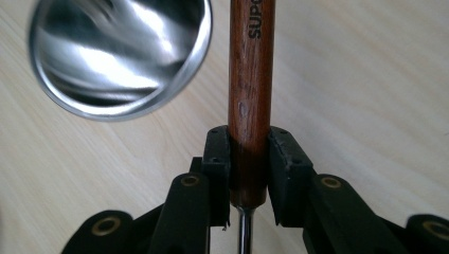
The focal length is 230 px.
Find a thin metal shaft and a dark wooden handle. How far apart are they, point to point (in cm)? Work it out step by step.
Thin metal shaft: at (247, 212), depth ~ 9.0 cm
Dark wooden handle: at (251, 12), depth ~ 7.7 cm
Difference across the image ~ 7.2 cm
Depth difference = 9.0 - 7.7 = 1.3 cm
Total distance = sqrt(difference across the image**2 + depth difference**2) = sqrt(7.2**2 + 1.3**2) = 7.3 cm
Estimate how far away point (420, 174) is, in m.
0.14
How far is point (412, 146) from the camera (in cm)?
14.8
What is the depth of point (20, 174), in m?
0.17
